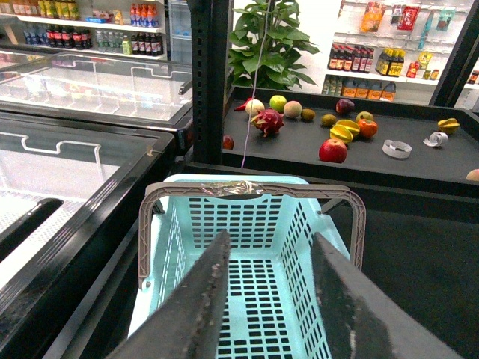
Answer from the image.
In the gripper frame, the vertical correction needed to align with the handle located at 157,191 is 12.5 cm down.
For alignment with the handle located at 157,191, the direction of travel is left.
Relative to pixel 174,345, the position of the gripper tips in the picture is higher.
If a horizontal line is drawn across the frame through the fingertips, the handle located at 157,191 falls above it.
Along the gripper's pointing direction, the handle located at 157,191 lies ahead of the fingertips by 24.1 cm.
